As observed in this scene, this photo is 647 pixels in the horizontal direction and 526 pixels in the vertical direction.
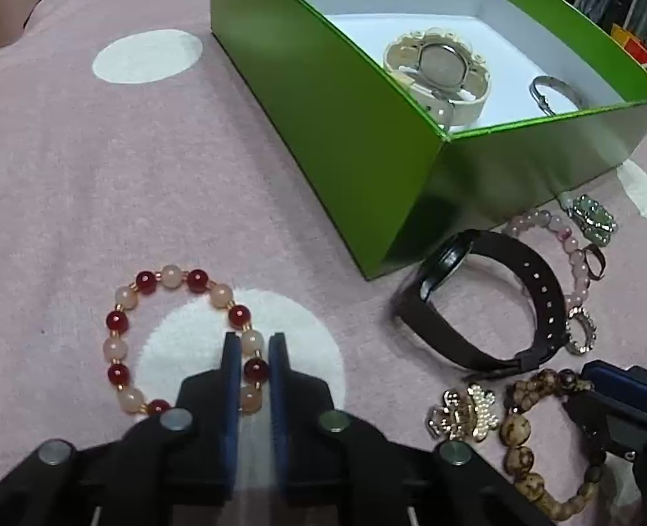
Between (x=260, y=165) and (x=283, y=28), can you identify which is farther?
(x=260, y=165)

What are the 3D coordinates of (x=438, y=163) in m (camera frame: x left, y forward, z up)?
(-0.030, 0.096, 0.025)

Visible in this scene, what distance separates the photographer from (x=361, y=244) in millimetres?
146

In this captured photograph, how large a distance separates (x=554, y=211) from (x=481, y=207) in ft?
0.301

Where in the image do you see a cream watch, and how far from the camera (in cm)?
(437,70), 21.4 cm

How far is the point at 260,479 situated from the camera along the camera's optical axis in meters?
0.109

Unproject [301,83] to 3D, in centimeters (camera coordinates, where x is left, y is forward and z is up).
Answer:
(0.7, 14.3, 7.0)

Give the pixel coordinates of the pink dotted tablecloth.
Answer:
(47, 171)

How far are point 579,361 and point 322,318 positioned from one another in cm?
12.6

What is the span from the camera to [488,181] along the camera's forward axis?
0.123 meters

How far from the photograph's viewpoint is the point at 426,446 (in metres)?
0.124

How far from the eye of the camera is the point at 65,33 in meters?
0.211

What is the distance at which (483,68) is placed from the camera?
0.639 ft

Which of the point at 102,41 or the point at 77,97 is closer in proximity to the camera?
the point at 77,97

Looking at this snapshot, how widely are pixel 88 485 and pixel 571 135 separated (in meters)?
0.186

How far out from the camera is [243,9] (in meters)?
0.165

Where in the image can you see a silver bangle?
(555, 91)

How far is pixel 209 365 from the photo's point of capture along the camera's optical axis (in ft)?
0.409

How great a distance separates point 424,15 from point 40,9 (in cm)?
35.2

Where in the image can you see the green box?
[349, 107]

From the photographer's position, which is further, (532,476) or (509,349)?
(509,349)
